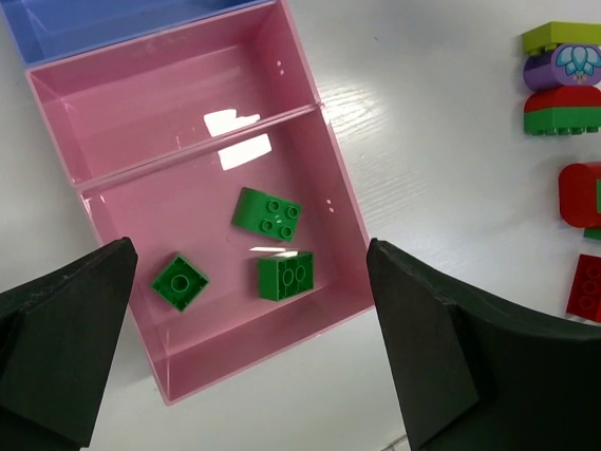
Q1. After trading the spots of the green studded block @ (551, 120) and the green brick @ (265, 213), which way would the green studded block @ (551, 120) have moved in the picture, right or left?
A. right
B. left
A1. B. left

Q2. With x counting up from the image's left edge, would assigning the green brick @ (265, 213)'s x to the green studded block @ (551, 120) by mistake give an x that is too small or too large?
A. too large
B. too small
A2. B. too small

